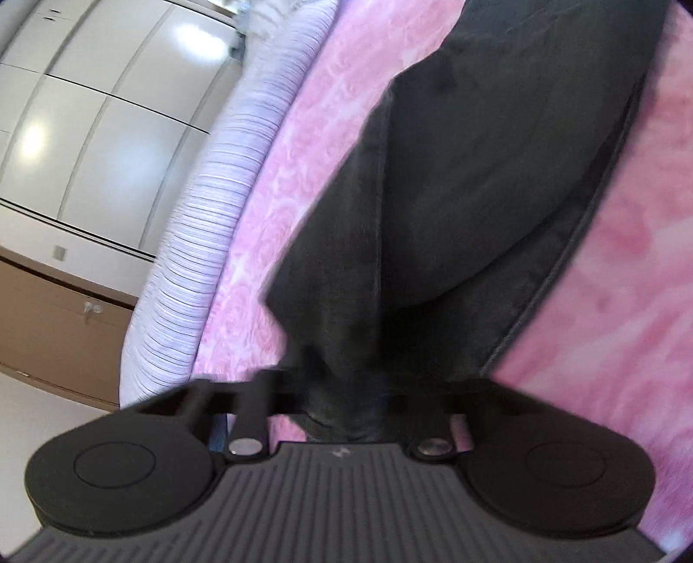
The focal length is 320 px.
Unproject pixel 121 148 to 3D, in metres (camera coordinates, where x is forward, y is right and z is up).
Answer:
(1.525, -1.355, 0.801)

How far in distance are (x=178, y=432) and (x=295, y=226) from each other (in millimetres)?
355

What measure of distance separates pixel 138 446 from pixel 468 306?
139mm

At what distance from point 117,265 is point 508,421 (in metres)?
2.10

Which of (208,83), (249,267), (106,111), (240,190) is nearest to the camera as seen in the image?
(249,267)

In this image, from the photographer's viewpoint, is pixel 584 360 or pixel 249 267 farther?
pixel 249 267

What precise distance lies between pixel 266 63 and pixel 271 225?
0.45 m

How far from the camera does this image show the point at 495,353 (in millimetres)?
132

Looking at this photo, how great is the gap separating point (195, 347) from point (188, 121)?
67.92 inches

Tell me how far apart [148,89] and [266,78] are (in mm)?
1612

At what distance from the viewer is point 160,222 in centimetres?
174.0

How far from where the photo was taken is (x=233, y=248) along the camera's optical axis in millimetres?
592

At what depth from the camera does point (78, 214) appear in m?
1.44

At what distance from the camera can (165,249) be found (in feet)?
2.17

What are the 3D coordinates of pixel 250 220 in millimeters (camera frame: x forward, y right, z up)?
(559, -166, 106)

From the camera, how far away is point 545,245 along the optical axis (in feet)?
0.41

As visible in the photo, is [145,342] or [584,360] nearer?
[584,360]

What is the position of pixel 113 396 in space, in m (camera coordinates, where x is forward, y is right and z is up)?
(1.608, -1.484, -0.756)

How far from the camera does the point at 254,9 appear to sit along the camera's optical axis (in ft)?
2.96

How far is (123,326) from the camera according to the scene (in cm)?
161.3

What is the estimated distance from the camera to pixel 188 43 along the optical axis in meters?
1.57

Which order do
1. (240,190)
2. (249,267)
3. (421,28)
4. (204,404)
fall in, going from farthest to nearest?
(240,190) → (249,267) → (421,28) → (204,404)

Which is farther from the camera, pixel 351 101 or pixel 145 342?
pixel 145 342
